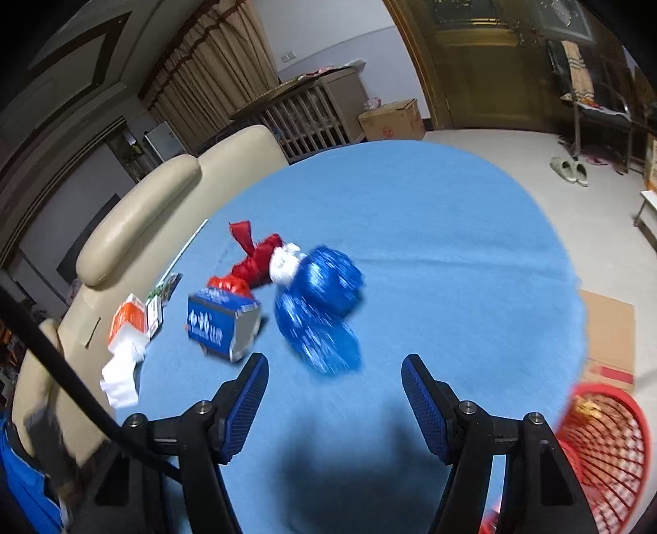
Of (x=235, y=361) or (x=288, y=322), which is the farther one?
(x=235, y=361)

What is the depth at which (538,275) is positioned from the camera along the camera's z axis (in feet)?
0.604

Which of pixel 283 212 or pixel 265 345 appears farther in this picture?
pixel 283 212

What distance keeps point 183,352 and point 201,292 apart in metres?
0.132

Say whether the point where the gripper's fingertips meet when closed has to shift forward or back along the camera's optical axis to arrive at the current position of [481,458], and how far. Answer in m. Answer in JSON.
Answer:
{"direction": "back", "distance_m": 0.078}

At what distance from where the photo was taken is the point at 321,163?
586 millimetres

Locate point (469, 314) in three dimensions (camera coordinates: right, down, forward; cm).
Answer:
(12.0, 2.1, 19.9)

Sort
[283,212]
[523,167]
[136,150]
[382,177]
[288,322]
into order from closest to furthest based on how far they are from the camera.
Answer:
[288,322] → [382,177] → [283,212] → [523,167] → [136,150]

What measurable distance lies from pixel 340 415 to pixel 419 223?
239 millimetres

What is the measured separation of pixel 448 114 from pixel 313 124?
1.283 metres

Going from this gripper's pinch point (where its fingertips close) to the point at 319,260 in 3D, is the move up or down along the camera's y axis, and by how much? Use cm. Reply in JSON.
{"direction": "up", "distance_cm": 6.4}

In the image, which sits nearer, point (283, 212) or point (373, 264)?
point (373, 264)

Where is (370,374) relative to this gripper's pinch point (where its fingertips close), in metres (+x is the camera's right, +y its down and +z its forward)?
(0.031, 0.035, 0.077)

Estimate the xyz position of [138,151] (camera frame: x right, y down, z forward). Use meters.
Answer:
(-3.382, -2.424, 2.927)

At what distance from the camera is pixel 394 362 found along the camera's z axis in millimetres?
203

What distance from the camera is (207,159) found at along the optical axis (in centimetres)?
71.5

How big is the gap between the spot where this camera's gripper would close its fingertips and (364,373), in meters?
0.091

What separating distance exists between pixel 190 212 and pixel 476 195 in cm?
76.9

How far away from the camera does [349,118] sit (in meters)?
1.727

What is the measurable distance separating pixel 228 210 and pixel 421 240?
0.585 meters

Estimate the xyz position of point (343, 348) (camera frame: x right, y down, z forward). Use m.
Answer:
(0.009, 0.049, 0.211)

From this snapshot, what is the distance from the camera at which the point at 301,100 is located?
1.613 m

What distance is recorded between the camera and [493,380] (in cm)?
15.5

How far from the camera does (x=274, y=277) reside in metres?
0.293

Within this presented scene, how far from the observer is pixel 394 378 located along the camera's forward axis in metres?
0.194

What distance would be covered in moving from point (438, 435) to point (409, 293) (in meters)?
0.181

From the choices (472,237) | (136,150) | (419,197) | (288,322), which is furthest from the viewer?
(136,150)
